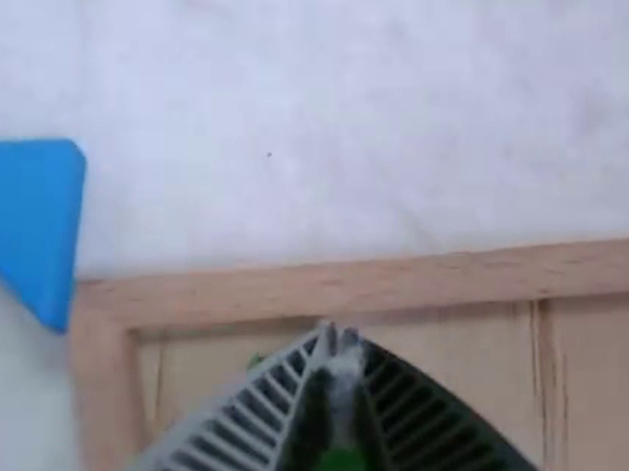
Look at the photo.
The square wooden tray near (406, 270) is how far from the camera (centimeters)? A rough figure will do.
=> approx. 13 cm
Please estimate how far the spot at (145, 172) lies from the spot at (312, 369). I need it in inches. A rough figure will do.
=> approx. 2 in
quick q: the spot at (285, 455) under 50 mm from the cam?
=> nope
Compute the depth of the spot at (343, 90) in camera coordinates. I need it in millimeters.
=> approx. 131 mm
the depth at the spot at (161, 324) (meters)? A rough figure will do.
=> approx. 0.13 m
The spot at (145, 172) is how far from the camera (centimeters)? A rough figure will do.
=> approx. 13 cm
